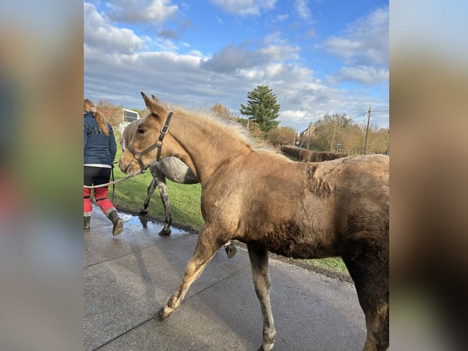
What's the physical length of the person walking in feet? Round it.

5 ft

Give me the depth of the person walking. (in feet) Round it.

14 ft

